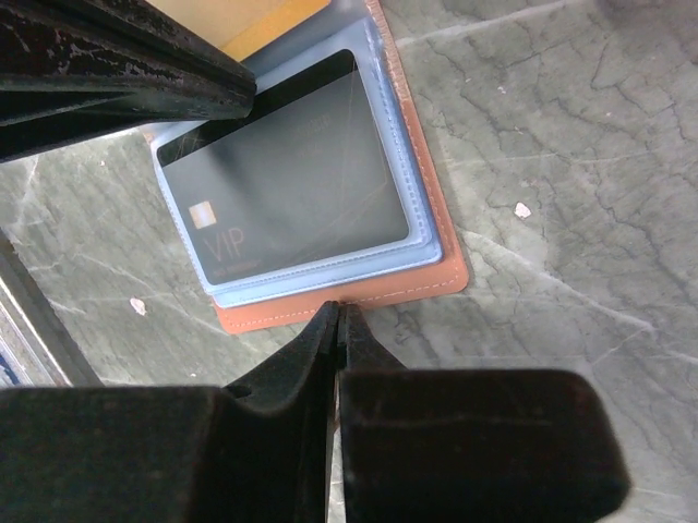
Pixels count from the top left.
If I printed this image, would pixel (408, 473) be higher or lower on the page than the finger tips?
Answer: lower
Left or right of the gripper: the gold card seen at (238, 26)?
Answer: left
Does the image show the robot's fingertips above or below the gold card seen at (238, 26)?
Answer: below
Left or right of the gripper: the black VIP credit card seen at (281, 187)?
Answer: left
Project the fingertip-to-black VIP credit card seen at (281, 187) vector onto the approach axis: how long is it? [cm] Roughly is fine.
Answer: about 2 cm
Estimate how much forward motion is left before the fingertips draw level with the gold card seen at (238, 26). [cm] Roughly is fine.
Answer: about 5 cm
